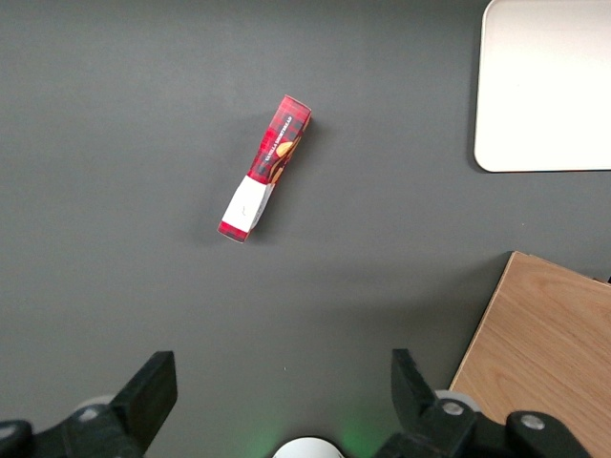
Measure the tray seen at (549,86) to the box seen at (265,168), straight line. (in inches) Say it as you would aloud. nineteen inches
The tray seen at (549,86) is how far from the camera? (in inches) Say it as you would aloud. twenty-three inches
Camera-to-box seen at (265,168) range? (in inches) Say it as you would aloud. twenty inches
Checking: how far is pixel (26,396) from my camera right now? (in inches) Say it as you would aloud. twenty-seven inches
